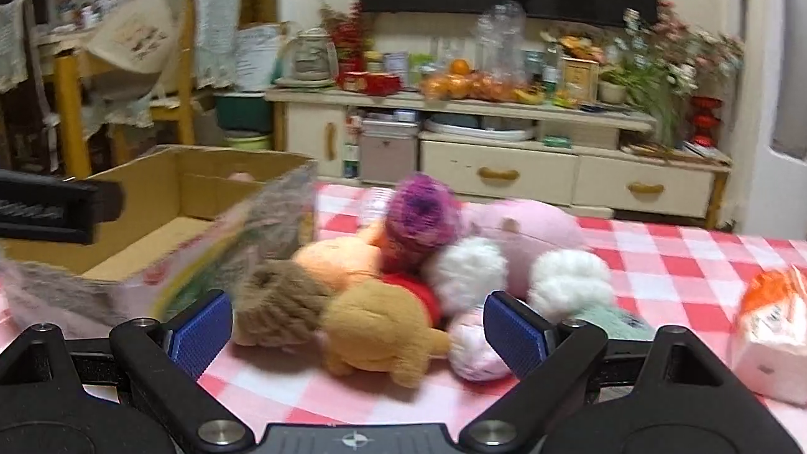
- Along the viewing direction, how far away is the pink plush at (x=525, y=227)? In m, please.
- ~0.326 m
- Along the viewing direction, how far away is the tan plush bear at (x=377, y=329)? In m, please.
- ~0.256 m
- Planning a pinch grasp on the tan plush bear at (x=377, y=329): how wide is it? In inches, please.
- ~2.1 in
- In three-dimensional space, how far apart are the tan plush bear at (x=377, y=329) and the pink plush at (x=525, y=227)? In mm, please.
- ~139 mm
